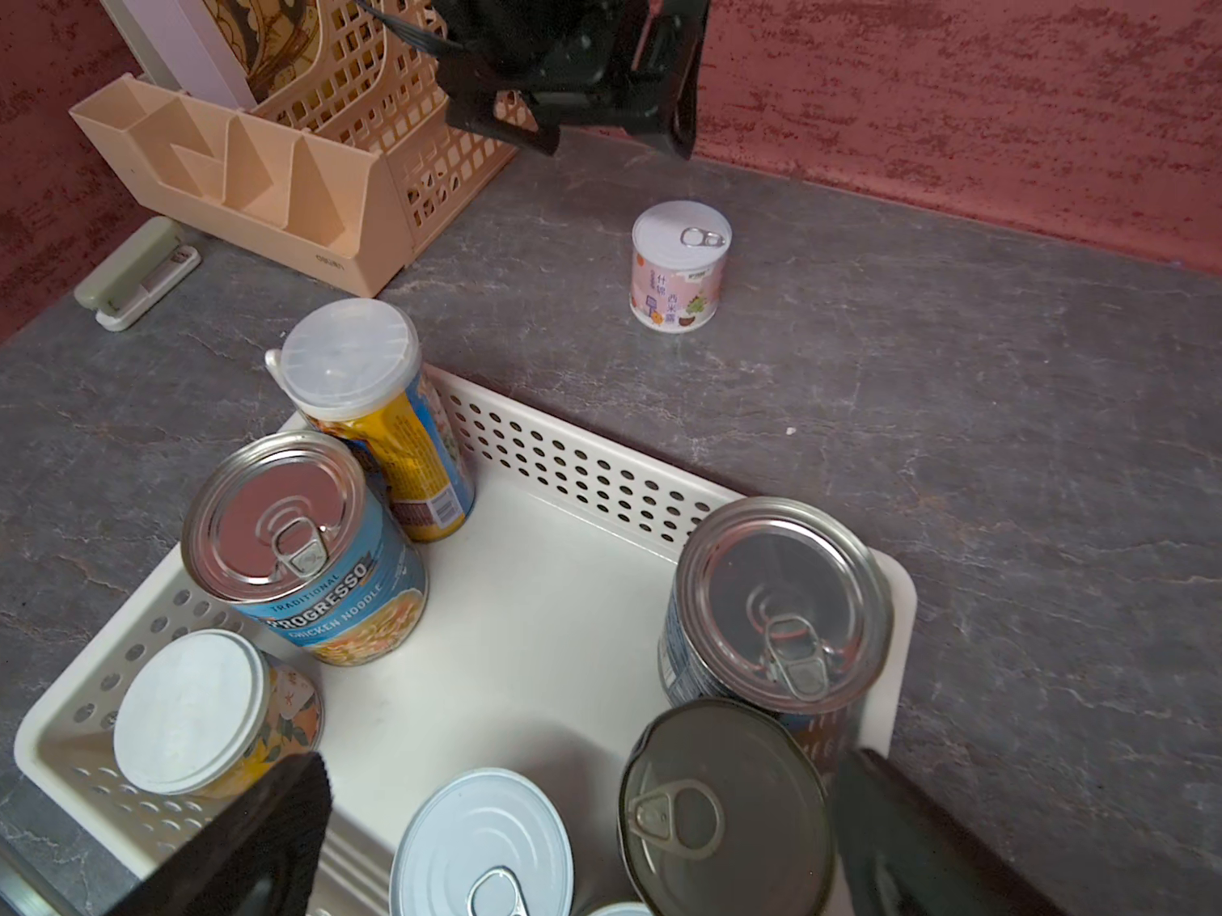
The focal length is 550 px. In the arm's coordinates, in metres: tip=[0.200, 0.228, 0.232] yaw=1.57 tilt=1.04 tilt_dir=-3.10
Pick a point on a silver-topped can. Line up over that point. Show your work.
Silver-topped can: at (776, 635)
Where the gripper would land: (607, 832)
Gap right in the image ≈ 0.073 m
Gap up in the image ≈ 0.060 m
Image right, in the arm's axes = (cos(yaw), sin(yaw)) = (cos(1.57), sin(1.57)) = (0.001, 1.000)
Image up, in the arm's axes = (-sin(yaw), cos(yaw)) = (-1.000, 0.001)
Move = gap right × image right + gap up × image up = 0.073 × (0.001, 1.000) + 0.060 × (-1.000, 0.001) = (-0.060, 0.073) m
Target = tip + move = (0.200, 0.228) + (-0.060, 0.073) = (0.140, 0.301) m
Length of the move = √((-0.060)² + 0.073²) = 0.094 m
Lined up to begin with (within 0.02 m)? 0.094 ≥ 0.02, so no
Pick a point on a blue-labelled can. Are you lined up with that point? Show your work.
Blue-labelled can: at (297, 547)
Where the gripper would land: (607, 832)
Gap right in the image ≈ -0.136 m
Gap up in the image ≈ 0.100 m
Image right, in the arm's axes = (cos(yaw), sin(yaw)) = (cos(1.57), sin(1.57)) = (0.001, 1.000)
Image up, in the arm's axes = (-sin(yaw), cos(yaw)) = (-1.000, 0.001)
Move = gap right × image right + gap up × image up = -0.136 × (0.001, 1.000) + 0.100 × (-1.000, 0.001) = (-0.100, -0.136) m
Target = tip + move = (0.200, 0.228) + (-0.100, -0.136) = (0.100, 0.092) m
Length of the move = √((-0.100)² + (-0.136)²) = 0.169 m
Lined up (within 0.02 m)? 0.169 ≥ 0.02, so no
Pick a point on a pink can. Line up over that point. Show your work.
Pink can: at (679, 230)
Where the gripper would land: (607, 832)
Gap right in the image ≈ 0.069 m
Gap up in the image ≈ 0.369 m
Image right, in the arm's axes = (cos(yaw), sin(yaw)) = (cos(1.57), sin(1.57)) = (0.001, 1.000)
Image up, in the arm's axes = (-sin(yaw), cos(yaw)) = (-1.000, 0.001)
Move = gap right × image right + gap up × image up = 0.069 × (0.001, 1.000) + 0.369 × (-1.000, 0.001) = (-0.369, 0.069) m
Target = tip + move = (0.200, 0.228) + (-0.369, 0.069) = (-0.169, 0.297) m
Length of the move = √((-0.369)² + 0.069²) = 0.375 m
Lined up to begin with (within 0.02 m)? 0.375 ≥ 0.02, so no
